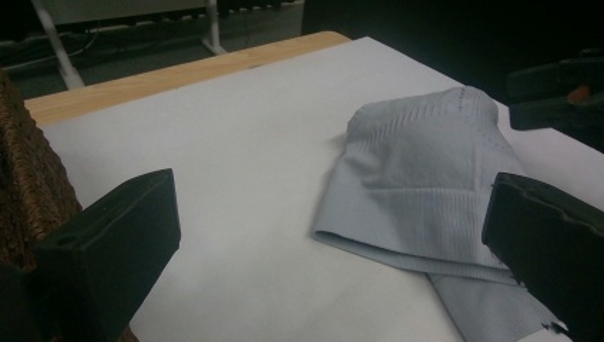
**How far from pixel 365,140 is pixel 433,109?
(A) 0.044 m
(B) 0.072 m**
(B)

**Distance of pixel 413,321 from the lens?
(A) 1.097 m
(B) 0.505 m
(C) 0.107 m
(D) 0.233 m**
(D)

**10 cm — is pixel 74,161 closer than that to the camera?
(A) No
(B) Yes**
(A)

